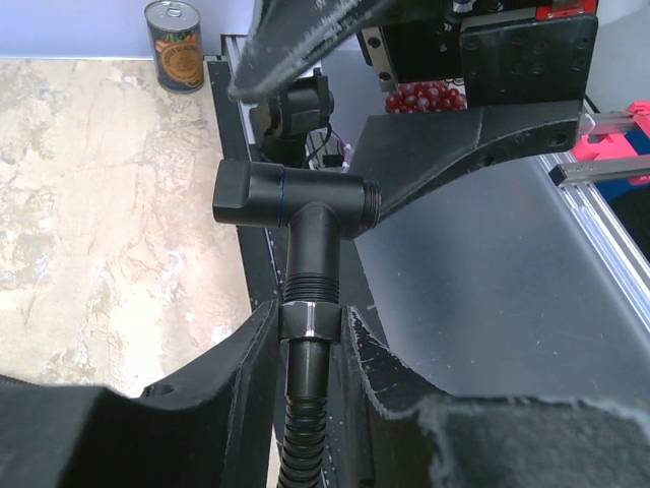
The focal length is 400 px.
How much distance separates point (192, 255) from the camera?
0.494 m

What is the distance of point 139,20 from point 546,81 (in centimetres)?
70.0

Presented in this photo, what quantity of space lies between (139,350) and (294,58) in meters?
0.405

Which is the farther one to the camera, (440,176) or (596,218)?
(596,218)

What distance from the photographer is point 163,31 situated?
21.30 inches

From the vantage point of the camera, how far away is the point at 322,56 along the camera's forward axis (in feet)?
0.383

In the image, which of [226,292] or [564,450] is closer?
[564,450]

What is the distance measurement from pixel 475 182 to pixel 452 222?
0.343ft

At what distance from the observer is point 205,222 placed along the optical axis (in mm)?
522

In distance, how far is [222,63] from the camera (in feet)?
2.284

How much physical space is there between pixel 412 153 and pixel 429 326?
358mm

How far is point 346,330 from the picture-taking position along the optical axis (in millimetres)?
115

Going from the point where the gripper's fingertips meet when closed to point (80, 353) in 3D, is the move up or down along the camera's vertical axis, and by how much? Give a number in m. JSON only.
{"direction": "down", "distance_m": 0.087}

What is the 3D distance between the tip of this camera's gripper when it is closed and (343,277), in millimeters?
366

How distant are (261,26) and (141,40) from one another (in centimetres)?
69.1

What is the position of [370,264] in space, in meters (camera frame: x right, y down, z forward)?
(0.052, 0.024, 0.530)

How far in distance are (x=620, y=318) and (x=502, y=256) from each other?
0.190m

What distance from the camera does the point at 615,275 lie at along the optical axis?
611 millimetres

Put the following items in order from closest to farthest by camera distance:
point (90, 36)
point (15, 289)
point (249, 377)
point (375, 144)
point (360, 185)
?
point (249, 377), point (360, 185), point (375, 144), point (15, 289), point (90, 36)

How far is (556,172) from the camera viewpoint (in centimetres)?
68.4

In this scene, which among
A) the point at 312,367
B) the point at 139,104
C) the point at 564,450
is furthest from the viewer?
the point at 139,104

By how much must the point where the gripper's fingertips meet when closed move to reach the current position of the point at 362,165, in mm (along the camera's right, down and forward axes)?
(23, -64, 44)

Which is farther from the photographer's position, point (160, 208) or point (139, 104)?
point (139, 104)

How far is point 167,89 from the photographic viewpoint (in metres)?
0.626

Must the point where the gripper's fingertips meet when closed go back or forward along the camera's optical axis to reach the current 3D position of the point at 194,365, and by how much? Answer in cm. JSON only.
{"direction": "back", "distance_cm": 6.1}

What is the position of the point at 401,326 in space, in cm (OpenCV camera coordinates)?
(8.7, 9.9, 49.3)

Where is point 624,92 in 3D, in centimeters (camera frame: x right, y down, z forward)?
(125.9, -66.7, 168.4)
